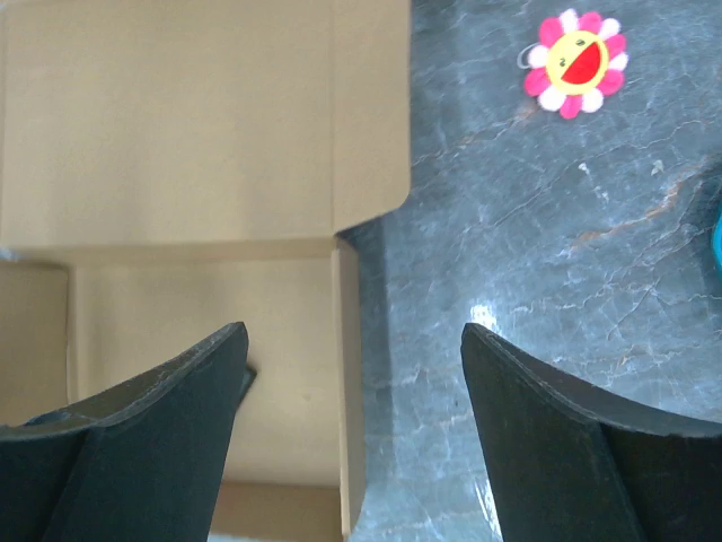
Prompt: Which has the larger depth value, the spot at x=578, y=184 or the spot at x=569, y=413?
Response: the spot at x=578, y=184

Prompt: What's the depth to the spot at x=604, y=264?
Response: roughly 30.6 centimeters

Prompt: I need the actual distance from the spot at x=170, y=176 to the spot at x=116, y=105, not the on-screen one.
Response: roughly 6.7 centimeters

